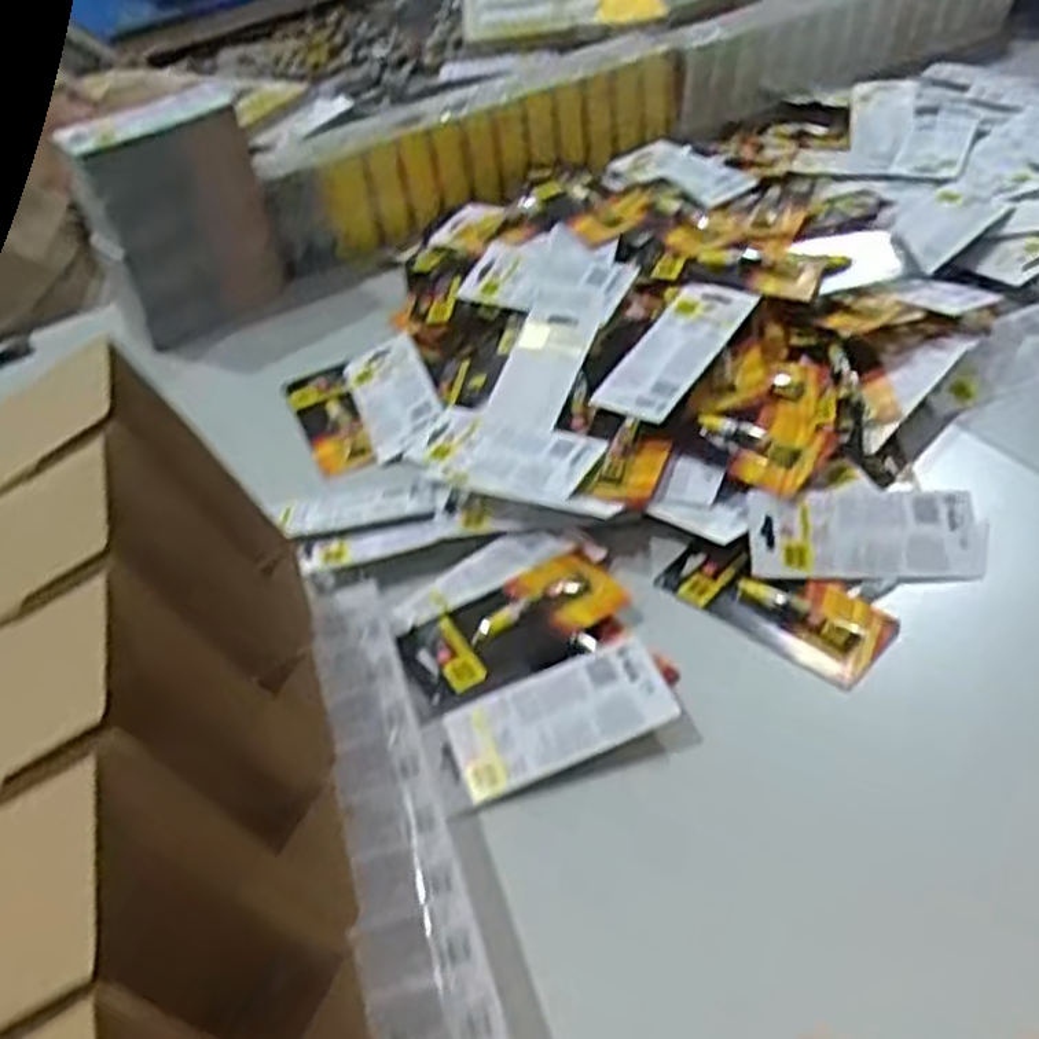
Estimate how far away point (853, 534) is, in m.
0.731
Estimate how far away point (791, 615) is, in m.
0.714
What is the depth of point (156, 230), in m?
0.989
